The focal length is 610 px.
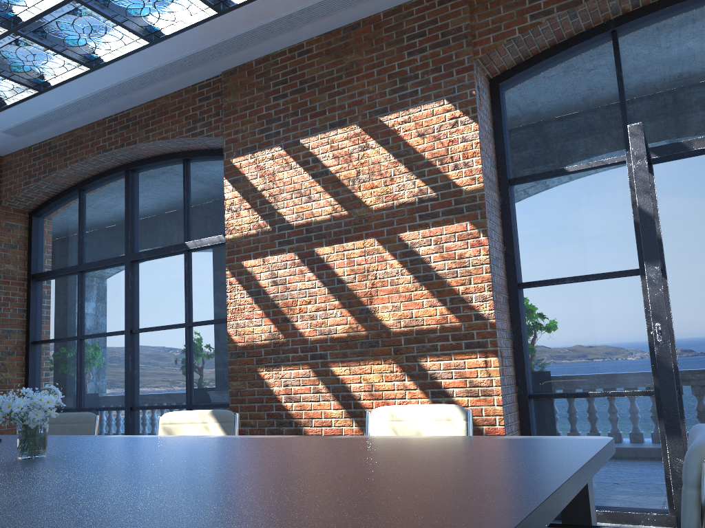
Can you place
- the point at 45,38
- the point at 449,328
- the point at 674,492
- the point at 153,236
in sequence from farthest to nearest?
1. the point at 153,236
2. the point at 45,38
3. the point at 449,328
4. the point at 674,492

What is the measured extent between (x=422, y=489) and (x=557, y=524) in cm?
53

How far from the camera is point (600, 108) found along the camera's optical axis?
4496mm

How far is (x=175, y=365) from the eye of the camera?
6.37m

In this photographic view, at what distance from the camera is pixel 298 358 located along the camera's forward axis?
5033mm

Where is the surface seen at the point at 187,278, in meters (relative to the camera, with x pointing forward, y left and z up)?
(6.36, 1.72, 0.10)

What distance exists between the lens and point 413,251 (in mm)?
4610

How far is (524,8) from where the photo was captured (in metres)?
4.40

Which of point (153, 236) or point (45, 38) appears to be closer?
point (45, 38)

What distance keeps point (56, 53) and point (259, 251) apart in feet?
8.13

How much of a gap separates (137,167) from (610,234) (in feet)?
16.5

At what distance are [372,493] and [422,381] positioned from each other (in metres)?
3.12

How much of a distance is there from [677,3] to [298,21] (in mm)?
2821

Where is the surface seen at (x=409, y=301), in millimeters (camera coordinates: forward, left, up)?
(4584, -427, -99)

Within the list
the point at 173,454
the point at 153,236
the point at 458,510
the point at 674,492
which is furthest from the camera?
the point at 153,236

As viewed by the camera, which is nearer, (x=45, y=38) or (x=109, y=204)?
(x=45, y=38)

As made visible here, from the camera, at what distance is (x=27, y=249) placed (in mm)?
7720

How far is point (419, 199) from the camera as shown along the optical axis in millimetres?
4627

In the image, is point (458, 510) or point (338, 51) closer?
point (458, 510)

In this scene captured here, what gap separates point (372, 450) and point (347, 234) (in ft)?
9.56

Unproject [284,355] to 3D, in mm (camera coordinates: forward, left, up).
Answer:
(5106, 568, -560)

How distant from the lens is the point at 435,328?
4461 mm

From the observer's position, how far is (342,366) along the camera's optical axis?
15.8 ft
